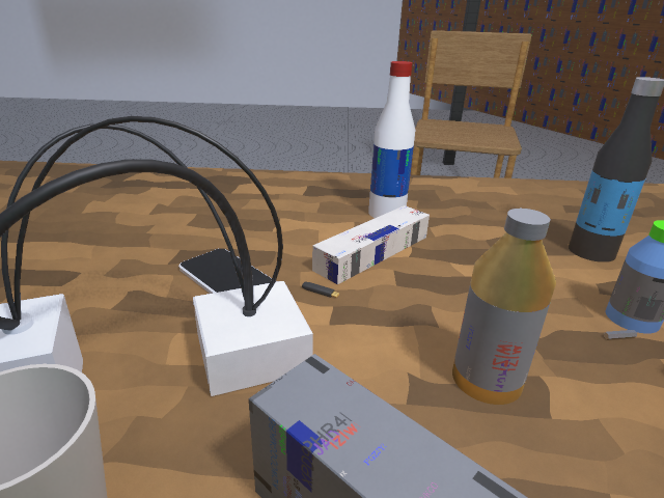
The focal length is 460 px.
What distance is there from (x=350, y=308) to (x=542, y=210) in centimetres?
44.8

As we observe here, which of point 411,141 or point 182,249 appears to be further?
point 411,141

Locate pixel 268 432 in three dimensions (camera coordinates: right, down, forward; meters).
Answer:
(-0.039, 0.111, 0.278)

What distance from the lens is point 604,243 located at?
62.6 cm

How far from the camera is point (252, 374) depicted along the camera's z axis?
405mm

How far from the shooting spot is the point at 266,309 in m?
0.43

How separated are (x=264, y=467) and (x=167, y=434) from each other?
0.11m

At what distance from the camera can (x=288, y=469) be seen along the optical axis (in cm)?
27.6

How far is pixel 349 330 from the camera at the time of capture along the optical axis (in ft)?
1.61

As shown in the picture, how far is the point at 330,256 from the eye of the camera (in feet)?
1.83

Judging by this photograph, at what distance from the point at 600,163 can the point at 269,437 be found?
0.54m

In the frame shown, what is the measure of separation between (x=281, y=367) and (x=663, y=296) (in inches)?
15.43

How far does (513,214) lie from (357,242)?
252mm

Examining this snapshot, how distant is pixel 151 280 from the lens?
1.839ft

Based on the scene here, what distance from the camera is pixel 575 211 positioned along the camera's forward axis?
0.79 metres

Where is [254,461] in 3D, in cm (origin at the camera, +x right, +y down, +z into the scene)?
(-5.2, 14.2, 30.8)

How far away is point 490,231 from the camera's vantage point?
28.02 inches

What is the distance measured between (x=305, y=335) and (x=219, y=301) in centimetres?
9.7

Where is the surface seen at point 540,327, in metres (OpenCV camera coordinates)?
(0.166, 0.063, 0.376)
